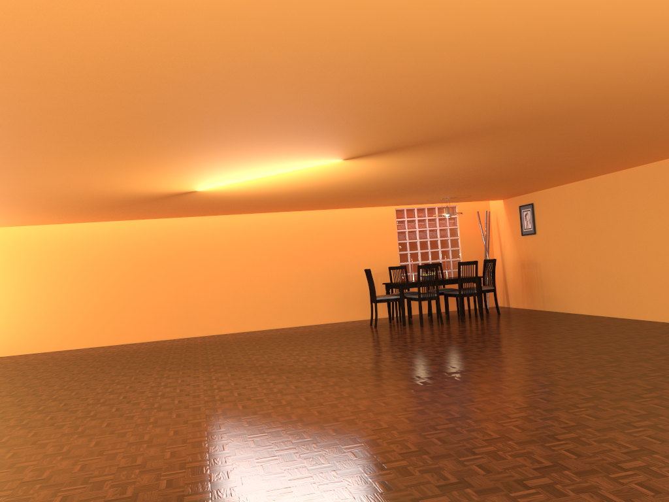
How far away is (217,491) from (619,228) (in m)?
5.96

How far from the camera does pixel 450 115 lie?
136 inches

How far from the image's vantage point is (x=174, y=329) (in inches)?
330

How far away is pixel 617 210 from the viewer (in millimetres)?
6774

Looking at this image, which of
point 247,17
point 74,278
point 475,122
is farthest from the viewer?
point 74,278

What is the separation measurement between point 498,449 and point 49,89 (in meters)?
2.50

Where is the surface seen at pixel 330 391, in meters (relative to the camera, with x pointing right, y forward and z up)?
(-0.03, 4.06, -0.99)

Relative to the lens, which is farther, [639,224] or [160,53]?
[639,224]

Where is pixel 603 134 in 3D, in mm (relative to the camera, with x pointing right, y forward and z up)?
(2060, 4429, 887)

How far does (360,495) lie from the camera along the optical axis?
7.23 feet

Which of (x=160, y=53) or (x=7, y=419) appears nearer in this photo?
(x=160, y=53)

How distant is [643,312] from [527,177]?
1.98 m

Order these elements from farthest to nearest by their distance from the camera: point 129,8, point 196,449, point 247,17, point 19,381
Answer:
point 19,381 → point 196,449 → point 247,17 → point 129,8

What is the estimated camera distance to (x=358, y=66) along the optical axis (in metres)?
2.46

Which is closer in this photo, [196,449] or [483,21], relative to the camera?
[483,21]

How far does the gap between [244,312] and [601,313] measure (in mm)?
4871

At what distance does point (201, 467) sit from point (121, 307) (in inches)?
239

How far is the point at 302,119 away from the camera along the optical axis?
3.28m

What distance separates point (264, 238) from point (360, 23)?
685 cm

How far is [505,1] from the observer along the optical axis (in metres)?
1.94

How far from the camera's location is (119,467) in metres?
2.76

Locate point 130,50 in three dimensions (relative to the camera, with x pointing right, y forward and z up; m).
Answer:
(-0.74, 2.10, 0.73)

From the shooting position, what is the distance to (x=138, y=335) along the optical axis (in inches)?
326
